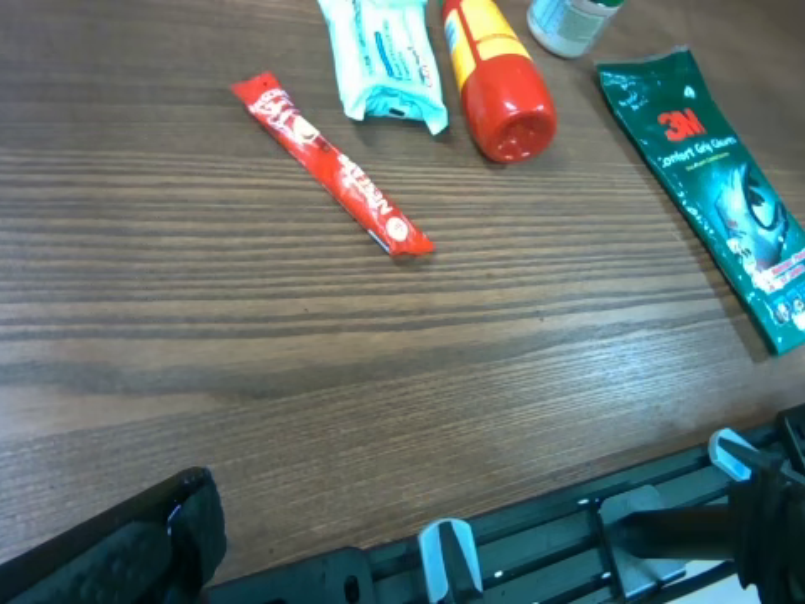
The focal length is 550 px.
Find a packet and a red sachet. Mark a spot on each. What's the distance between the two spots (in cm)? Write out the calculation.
Packet: at (772, 262), depth: about 45.8 cm
Red sachet: at (339, 175), depth: about 33.0 cm
Difference in the image plane: about 33.4 cm
Depth difference = 45.8 - 33.0 = 12.8 cm
Straight-line distance = sqrt(difference in the image plane^2 + depth difference^2) = sqrt(33.4^2 + 12.8^2) = 35.8 cm
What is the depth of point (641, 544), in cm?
28.8
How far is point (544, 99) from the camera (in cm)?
36.2
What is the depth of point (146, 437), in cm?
25.2
